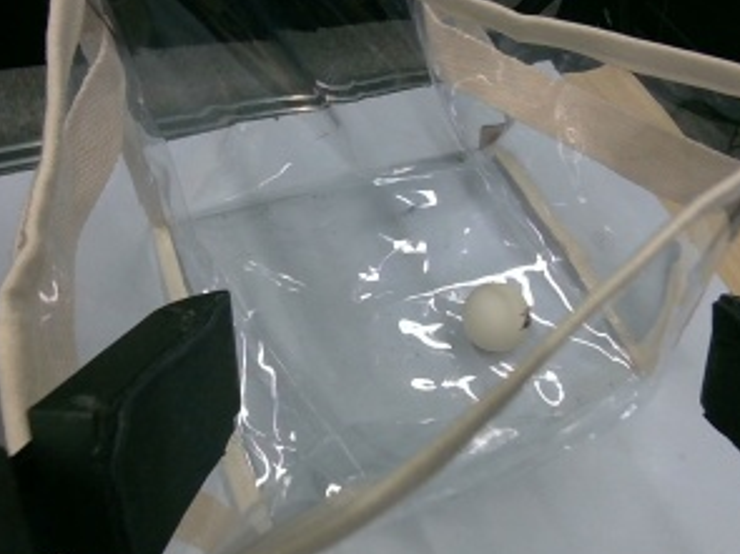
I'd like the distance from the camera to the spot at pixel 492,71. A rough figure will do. About 25 cm
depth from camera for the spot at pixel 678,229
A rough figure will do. About 13 cm
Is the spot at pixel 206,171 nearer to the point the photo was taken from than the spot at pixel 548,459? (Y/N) N
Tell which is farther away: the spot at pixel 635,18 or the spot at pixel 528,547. The spot at pixel 635,18
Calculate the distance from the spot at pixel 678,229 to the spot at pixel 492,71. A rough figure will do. About 15 cm
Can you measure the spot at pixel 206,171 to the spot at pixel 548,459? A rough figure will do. About 28 cm
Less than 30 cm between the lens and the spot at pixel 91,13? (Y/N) Y
